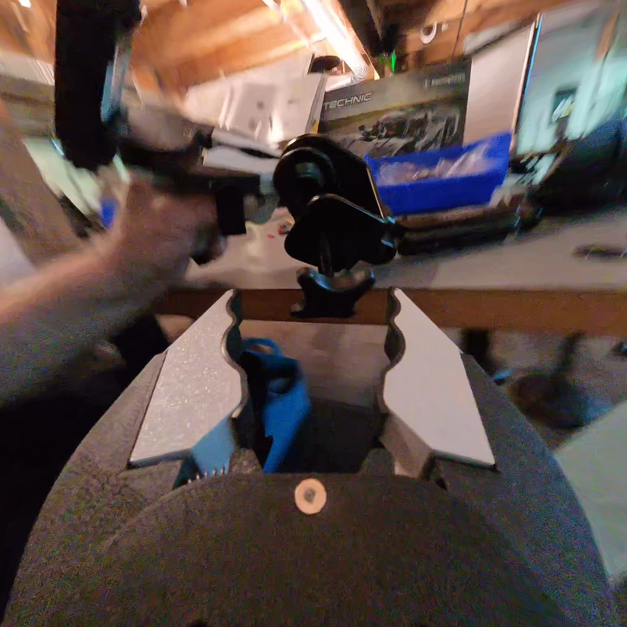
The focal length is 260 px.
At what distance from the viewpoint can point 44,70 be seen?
12.439ft

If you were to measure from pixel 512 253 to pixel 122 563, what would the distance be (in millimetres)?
271

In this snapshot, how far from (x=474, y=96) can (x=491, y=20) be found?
6.893 m

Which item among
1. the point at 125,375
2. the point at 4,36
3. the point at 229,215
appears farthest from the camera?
the point at 4,36

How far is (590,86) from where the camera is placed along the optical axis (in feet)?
13.403

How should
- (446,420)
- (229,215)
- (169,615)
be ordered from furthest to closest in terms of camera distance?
(229,215), (446,420), (169,615)

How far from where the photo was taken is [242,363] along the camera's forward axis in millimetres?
522

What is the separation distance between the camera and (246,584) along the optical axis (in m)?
0.040

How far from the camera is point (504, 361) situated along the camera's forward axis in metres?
1.170

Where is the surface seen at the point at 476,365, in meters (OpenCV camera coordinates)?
(0.052, 0.016, 0.085)

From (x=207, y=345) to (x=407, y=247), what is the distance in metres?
0.191

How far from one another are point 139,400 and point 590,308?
8.66 inches

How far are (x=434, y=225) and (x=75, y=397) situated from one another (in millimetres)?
402

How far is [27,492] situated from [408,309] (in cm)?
31.7

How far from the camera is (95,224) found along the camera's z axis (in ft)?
8.028

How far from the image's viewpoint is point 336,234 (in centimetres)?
18.6

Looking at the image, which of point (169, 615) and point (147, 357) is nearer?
point (169, 615)

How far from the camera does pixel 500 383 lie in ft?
3.539

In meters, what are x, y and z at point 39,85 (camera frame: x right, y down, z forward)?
(-3.939, -3.294, 3.792)

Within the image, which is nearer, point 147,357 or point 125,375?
point 125,375

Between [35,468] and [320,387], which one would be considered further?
[320,387]

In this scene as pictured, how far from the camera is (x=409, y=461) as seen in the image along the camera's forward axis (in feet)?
0.221

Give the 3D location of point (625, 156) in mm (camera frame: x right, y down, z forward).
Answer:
(298, -151, 253)
